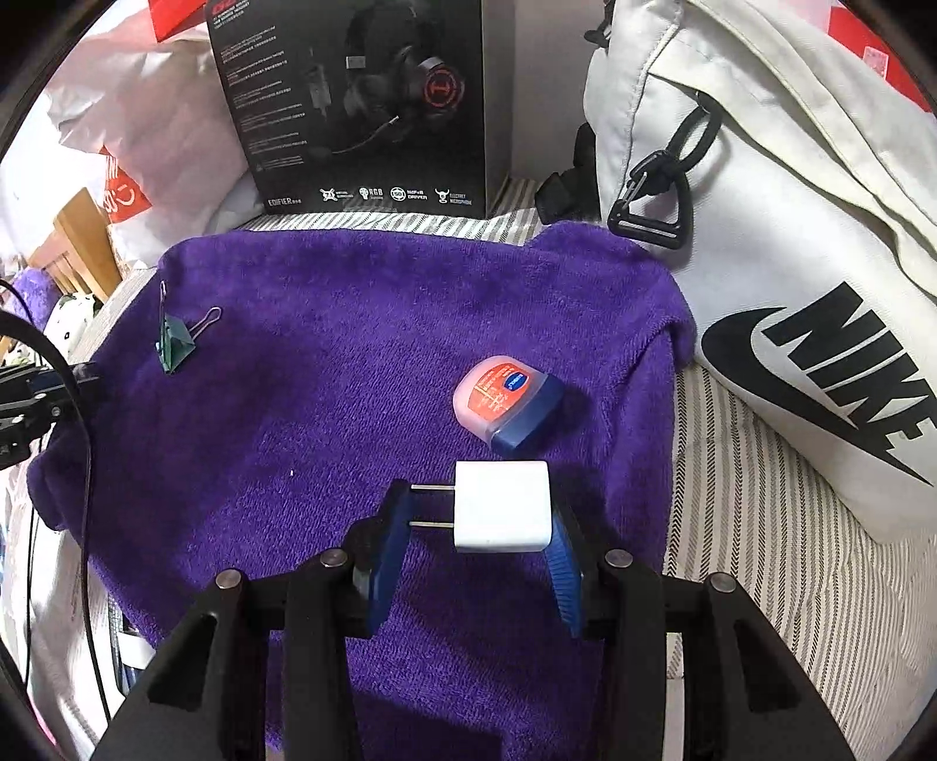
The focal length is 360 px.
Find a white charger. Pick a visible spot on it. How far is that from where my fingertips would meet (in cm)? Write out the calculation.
Where the fingertips would meet: pixel (479, 496), depth: about 12.9 cm
White charger: pixel (502, 500), depth: about 10.2 cm
Forward = object depth - fingertip depth = 10.2 - 12.9 = -2.7 cm
Right of the fingertips: about 0.6 cm
Down from the fingertips: about -0.6 cm
Total distance = sqrt(forward^2 + right^2 + down^2) = sqrt((-2.7)^2 + 0.6^2 + (-0.6)^2) = 2.8 cm
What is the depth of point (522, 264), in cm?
15.1
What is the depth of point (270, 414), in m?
0.148
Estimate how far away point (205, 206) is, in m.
0.219
